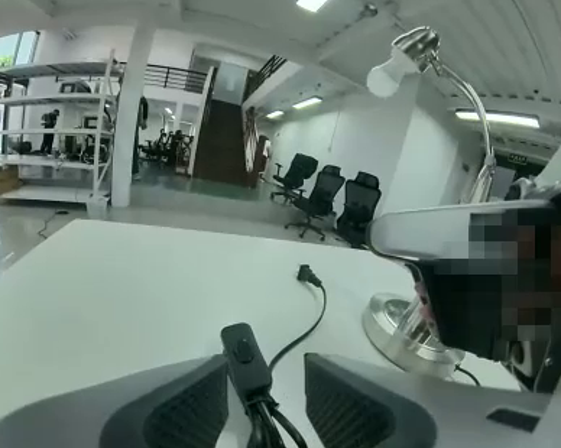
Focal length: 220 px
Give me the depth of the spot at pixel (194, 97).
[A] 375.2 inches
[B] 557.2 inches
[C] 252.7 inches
C
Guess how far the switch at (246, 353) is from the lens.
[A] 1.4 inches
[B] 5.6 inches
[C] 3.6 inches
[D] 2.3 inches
B
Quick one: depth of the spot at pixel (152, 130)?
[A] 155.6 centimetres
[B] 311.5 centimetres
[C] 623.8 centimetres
C
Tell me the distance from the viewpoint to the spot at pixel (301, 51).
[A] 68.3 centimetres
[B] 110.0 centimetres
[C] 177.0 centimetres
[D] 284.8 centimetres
D
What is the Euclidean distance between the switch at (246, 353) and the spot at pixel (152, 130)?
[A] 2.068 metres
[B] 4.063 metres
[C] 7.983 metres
C
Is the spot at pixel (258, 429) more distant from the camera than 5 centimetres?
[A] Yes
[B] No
A
